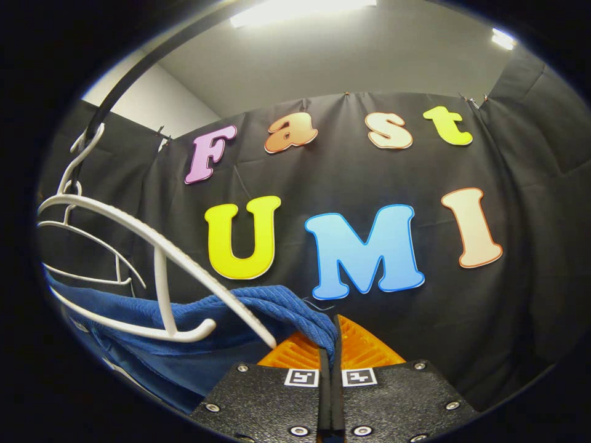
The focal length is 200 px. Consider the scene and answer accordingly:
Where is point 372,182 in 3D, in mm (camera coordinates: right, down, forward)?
(254, -153, 616)

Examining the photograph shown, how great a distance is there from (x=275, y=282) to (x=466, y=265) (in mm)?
635

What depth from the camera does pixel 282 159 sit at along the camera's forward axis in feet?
2.401

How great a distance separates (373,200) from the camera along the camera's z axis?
1.972ft

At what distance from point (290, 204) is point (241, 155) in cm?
36.1

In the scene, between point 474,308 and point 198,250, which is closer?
point 474,308

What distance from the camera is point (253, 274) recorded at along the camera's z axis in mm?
643

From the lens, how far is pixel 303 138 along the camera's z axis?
72.9cm

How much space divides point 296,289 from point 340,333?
0.518m

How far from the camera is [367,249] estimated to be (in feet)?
1.869

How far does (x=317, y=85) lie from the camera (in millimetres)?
1804

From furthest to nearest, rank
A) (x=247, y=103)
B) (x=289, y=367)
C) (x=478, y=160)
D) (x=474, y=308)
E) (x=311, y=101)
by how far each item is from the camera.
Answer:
(x=247, y=103) > (x=311, y=101) > (x=478, y=160) > (x=474, y=308) > (x=289, y=367)

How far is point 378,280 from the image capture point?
53.7 centimetres

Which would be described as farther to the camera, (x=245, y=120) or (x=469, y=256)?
(x=245, y=120)

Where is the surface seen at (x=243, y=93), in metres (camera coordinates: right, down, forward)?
(-0.759, -1.831, 1.945)

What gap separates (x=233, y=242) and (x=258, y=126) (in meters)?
0.600

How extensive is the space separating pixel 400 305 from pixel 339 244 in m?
0.297

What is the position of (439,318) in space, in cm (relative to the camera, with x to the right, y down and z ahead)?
(43.9, 35.4, 42.5)

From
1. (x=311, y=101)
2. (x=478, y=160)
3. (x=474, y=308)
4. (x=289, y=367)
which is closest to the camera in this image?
(x=289, y=367)

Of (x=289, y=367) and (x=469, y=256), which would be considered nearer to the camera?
(x=289, y=367)

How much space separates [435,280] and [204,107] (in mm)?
3132

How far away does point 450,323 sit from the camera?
1.315 feet

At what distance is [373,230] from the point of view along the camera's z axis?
57.9 centimetres
